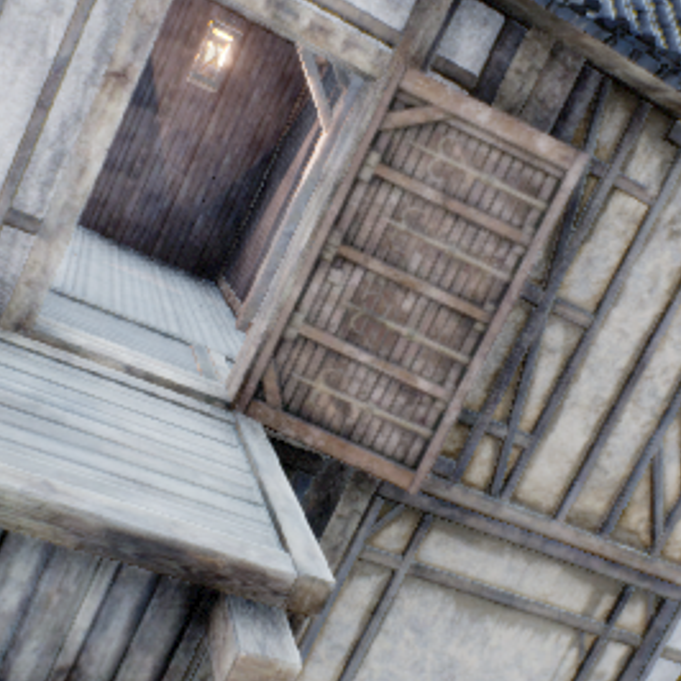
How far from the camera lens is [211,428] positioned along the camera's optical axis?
4.42 meters

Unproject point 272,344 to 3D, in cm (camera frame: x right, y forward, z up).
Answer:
(-40, 475, -2)

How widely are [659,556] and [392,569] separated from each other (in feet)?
6.86

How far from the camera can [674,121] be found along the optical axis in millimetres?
5162

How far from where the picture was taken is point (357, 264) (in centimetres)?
469

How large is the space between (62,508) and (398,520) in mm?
3005

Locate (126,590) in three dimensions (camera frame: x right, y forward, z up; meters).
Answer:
(-0.81, 3.08, -0.94)

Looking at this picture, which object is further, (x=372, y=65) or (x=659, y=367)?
(x=659, y=367)

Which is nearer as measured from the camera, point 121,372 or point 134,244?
point 121,372

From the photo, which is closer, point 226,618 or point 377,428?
point 226,618

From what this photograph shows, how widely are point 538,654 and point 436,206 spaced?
3.50 m

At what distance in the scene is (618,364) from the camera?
5.59m

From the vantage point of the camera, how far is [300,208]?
25.1 ft

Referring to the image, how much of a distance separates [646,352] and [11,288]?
13.3 ft

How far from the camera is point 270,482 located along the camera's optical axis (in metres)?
3.95

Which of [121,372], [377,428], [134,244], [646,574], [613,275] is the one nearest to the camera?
[121,372]

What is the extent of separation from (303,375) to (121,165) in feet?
18.5

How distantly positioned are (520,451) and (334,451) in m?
1.43

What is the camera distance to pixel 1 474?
112 inches

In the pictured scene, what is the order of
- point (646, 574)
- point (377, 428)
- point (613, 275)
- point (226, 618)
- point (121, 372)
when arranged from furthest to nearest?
point (646, 574) > point (613, 275) > point (377, 428) > point (121, 372) > point (226, 618)

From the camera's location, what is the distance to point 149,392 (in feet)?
14.7

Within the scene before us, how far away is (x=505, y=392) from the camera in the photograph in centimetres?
541

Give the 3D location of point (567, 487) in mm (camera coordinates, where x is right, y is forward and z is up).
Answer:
(1564, 5752, -1016)
